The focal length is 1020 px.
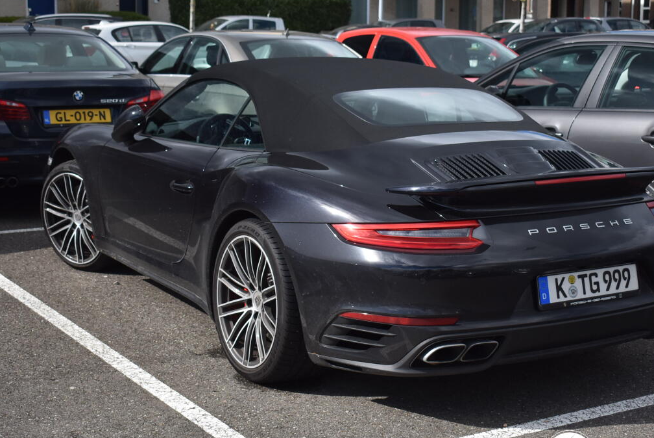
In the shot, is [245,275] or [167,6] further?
[167,6]

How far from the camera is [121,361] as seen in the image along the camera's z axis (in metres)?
4.86

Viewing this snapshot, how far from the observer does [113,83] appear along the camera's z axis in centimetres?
837

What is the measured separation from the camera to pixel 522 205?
407 cm

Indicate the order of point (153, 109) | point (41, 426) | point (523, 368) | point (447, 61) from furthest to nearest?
point (447, 61) → point (153, 109) → point (523, 368) → point (41, 426)

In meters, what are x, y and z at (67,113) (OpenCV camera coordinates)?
(-2.08, -0.84, 8.15)

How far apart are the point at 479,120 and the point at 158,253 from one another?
6.02 feet

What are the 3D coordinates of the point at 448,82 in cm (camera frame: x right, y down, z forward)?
(64, -71, 533)

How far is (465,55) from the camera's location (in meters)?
12.3

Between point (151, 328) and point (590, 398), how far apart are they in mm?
2311

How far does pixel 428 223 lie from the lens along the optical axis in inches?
155

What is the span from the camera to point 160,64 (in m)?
12.0

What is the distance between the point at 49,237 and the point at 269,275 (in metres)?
3.01

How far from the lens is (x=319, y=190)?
4.21 meters

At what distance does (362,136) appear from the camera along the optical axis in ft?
14.8

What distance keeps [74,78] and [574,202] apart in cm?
519

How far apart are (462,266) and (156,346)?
1912 millimetres

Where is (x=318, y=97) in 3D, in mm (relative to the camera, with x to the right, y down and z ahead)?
(-41, -575, 4801)

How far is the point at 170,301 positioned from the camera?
236 inches

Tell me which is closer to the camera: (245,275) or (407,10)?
(245,275)

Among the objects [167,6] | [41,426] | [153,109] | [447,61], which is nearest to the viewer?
[41,426]

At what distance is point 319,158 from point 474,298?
101 centimetres

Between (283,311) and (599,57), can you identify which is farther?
(599,57)
